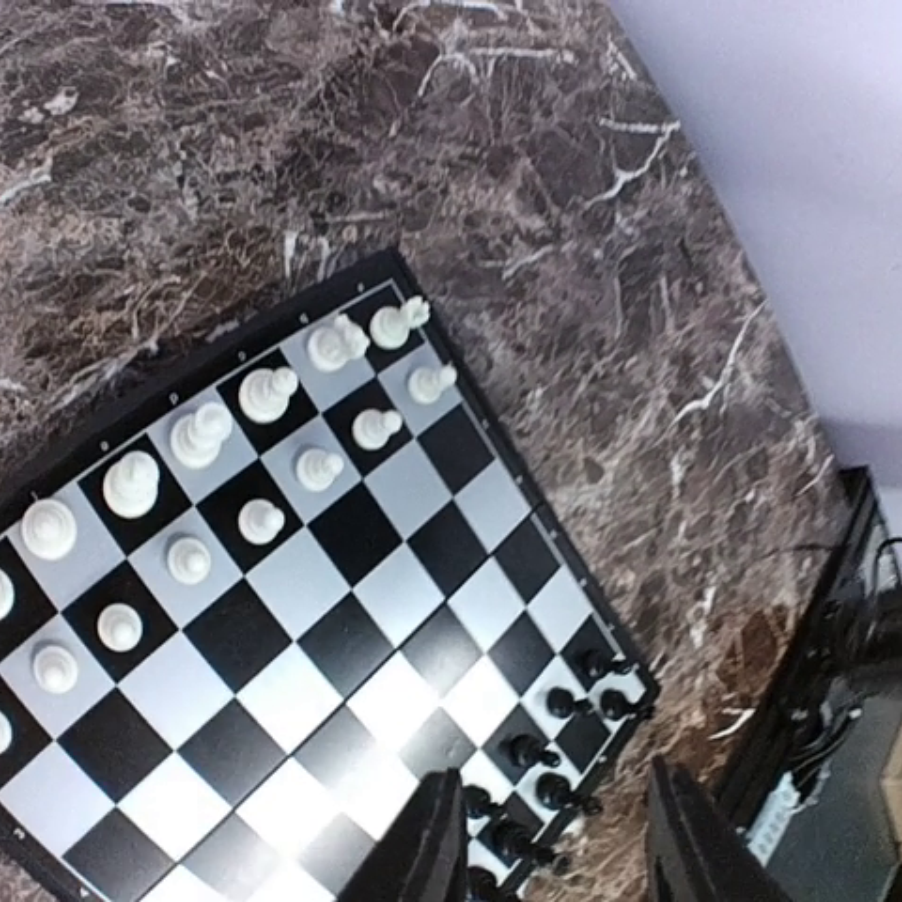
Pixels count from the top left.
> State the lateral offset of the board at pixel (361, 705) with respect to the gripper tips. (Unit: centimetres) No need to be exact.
8 centimetres left, approximately.
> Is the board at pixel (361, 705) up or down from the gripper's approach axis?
Shift down.
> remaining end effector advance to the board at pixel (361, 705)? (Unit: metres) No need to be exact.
Looks like 0.11 metres.
